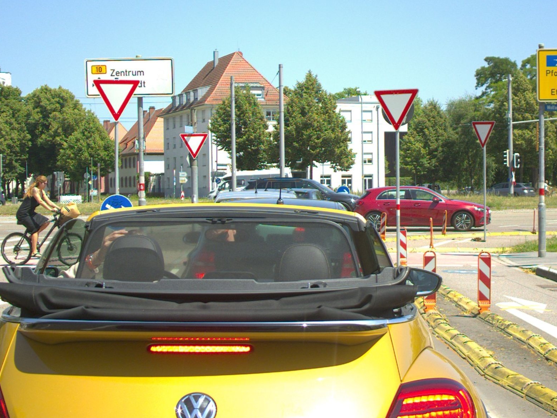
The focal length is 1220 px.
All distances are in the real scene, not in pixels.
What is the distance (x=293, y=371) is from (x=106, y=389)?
530 mm

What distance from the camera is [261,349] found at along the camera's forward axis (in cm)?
335

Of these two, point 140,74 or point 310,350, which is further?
point 140,74

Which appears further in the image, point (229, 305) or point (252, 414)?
point (229, 305)

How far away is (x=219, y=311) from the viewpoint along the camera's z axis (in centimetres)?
373

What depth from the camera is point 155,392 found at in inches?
134

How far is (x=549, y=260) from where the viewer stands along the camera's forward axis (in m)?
24.9

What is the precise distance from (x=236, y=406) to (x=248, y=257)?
52.6 inches

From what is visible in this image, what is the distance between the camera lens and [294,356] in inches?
135

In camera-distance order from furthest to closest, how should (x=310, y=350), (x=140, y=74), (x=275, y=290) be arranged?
(x=140, y=74) → (x=275, y=290) → (x=310, y=350)

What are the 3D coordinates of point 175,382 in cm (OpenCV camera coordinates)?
(-29, 48, 340)

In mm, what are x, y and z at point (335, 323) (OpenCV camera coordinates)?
(171, 341, 3654)

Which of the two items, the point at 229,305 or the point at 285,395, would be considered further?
the point at 229,305

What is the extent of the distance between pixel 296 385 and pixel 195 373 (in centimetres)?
29

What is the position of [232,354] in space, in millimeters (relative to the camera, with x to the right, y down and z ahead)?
(-127, 398, 3352)

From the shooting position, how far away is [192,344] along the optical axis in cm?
351

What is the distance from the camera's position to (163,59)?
83.6 feet

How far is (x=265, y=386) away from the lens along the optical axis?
11.2ft

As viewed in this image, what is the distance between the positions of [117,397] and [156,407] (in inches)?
4.8

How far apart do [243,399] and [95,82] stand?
2214 centimetres

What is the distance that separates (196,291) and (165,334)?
104 cm

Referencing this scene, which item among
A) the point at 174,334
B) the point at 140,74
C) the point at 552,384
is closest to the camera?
the point at 174,334

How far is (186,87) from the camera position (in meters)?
27.9
